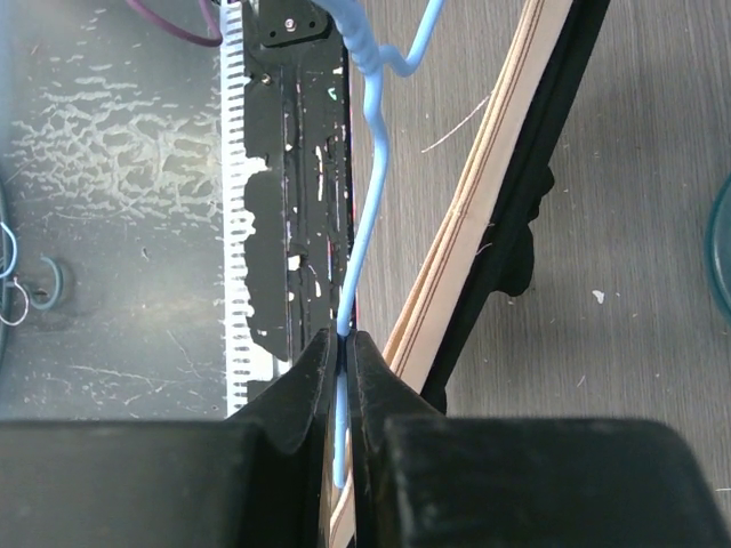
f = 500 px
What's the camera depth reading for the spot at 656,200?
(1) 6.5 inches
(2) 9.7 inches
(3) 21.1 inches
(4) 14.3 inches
4
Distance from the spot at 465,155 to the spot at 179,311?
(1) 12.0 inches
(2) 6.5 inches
1
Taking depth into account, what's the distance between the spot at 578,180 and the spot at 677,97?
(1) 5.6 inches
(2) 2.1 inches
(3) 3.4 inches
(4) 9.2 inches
3
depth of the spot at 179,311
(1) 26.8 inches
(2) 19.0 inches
2
